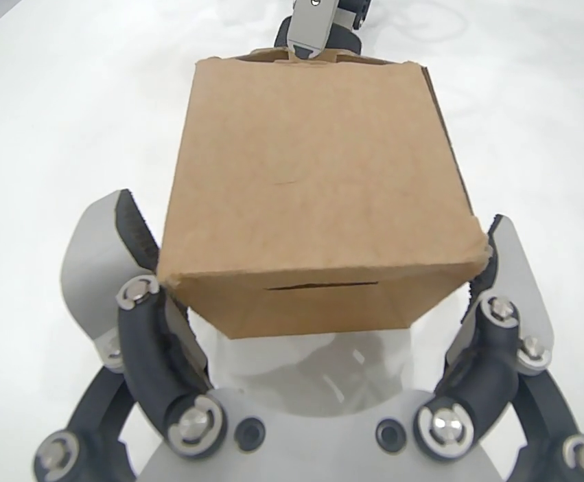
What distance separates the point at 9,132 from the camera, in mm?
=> Its depth is about 206 mm.
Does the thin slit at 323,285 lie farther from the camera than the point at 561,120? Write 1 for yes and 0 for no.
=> 0
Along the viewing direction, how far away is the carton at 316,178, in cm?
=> Roughly 9.0 cm from the viewpoint.
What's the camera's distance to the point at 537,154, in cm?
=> I'd estimate 18.9 cm.
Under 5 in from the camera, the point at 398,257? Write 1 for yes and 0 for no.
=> 1
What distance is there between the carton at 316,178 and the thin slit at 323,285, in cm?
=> About 2.9 cm.
